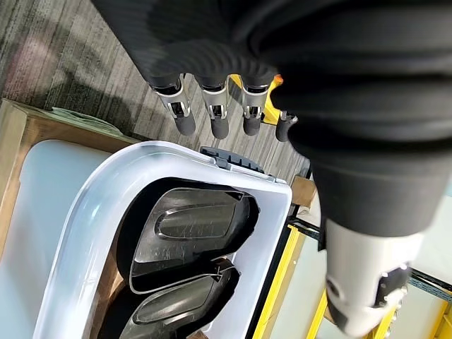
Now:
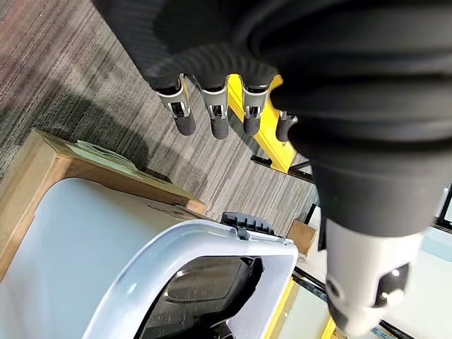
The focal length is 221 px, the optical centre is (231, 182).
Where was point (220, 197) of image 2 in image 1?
hidden
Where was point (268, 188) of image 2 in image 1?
[265, 145]
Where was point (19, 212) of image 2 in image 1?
[4, 180]
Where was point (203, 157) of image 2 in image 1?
hidden
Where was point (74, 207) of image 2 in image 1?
[53, 164]
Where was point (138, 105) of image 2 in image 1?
[109, 63]
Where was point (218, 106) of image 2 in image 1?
on the gripper
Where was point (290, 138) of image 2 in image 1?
on the gripper
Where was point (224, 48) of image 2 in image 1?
on the gripper
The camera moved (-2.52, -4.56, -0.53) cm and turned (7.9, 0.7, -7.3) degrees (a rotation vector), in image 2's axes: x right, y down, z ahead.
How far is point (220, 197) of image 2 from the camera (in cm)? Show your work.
Same point in image 1: hidden, so can't triangulate
Estimated depth: about 93.9 cm
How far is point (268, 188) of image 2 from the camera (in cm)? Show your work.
Same point in image 1: (265, 145)
Lens distortion: small
Corrected for the turn = (265, 145) rotated by (-7.9, -0.7, 7.3) degrees = (264, 180)
Parallax in y = 180 - 188 = -8 px, too small to triangulate
Estimated depth: about 127.5 cm
